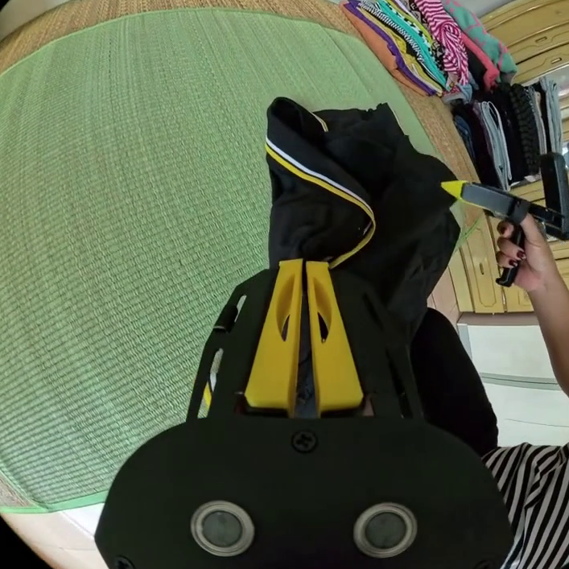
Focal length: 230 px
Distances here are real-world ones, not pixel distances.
How far does pixel (182, 237) sit from pixel (383, 91)? -> about 570 millimetres
What is the distance between the camera and pixel (431, 437)? -> about 44 millimetres
Checking: how far is pixel (156, 119) from my camera right now? -> about 198 millimetres
Which is nearest the camera out of pixel (383, 91) and pixel (339, 337)? -> pixel (339, 337)
Need the closer of pixel (360, 392) and pixel (182, 237) to the camera. -> pixel (360, 392)
